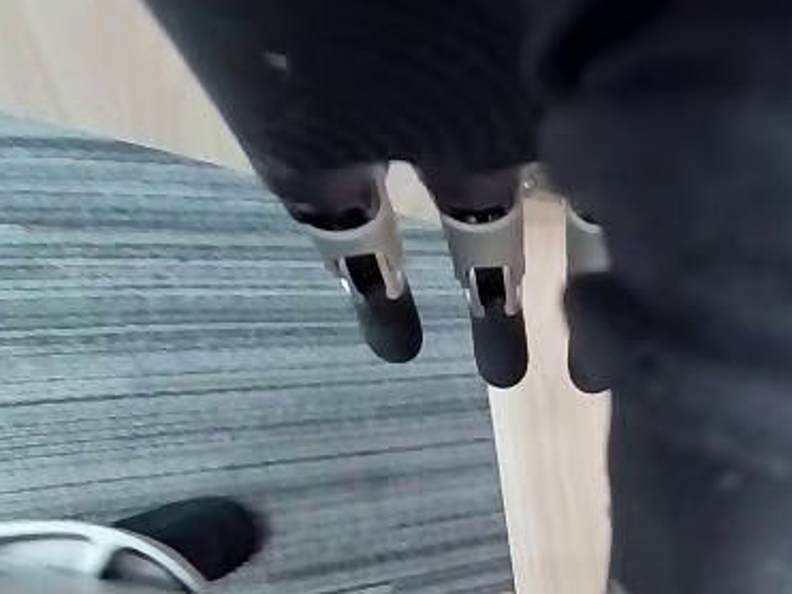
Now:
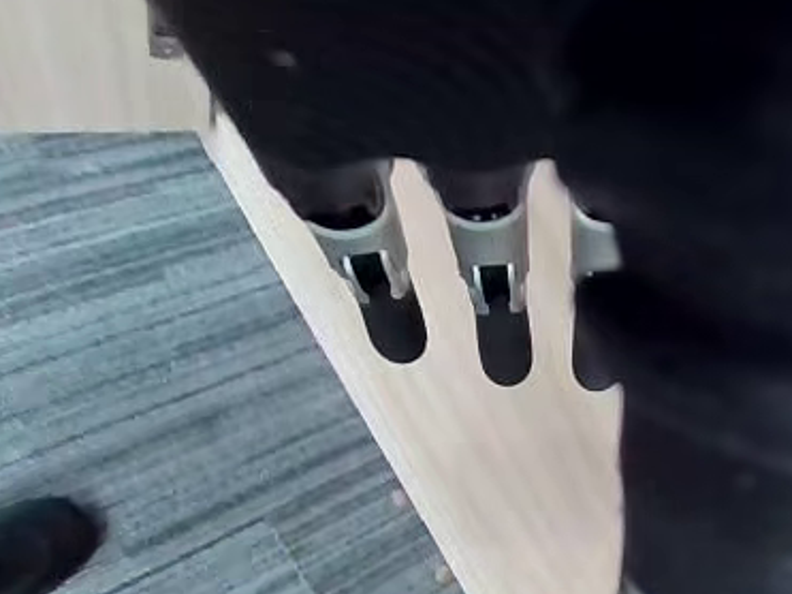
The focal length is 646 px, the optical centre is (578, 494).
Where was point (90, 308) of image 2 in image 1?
[321, 353]
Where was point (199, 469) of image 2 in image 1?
[355, 521]
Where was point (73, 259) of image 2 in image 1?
[325, 306]
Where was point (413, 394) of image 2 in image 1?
[562, 522]
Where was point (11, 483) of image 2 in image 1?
[200, 488]
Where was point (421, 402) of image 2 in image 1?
[567, 532]
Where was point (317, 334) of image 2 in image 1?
[498, 430]
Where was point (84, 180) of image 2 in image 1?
hidden
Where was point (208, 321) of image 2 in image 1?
[412, 391]
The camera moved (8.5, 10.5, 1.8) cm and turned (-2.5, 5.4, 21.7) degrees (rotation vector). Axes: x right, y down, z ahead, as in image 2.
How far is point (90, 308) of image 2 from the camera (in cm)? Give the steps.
Same point in image 1: (321, 353)
Lens distortion: small
Corrected for the turn = (321, 353) rotated by (2.5, -5.4, -21.7) degrees = (205, 440)
Parallax in y = 440 - 308 = 132 px
Pixels from centre = 440 - 494 = -54 px
Depth = (focal length * move down - pixels from centre * move ahead) / parallax = (646 * 10.5 - (-54) * 1.8) / 132 = (6783 - (-97.2)) / 132 = 6880.2 / 132 = 52.1 cm
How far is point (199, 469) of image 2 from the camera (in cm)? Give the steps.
Same point in image 1: (355, 521)
Lens distortion: small
Corrected for the turn = (355, 521) rotated by (2.5, -5.4, -21.7) degrees = (309, 589)
Parallax in y = 589 - 469 = 120 px
Pixels from centre = 589 - 494 = 95 px
Depth = (focal length * move down - pixels from centre * move ahead) / parallax = (646 * 10.5 - 95 * 1.8) / 120 = (6783 - 171) / 120 = 6612 / 120 = 55.1 cm
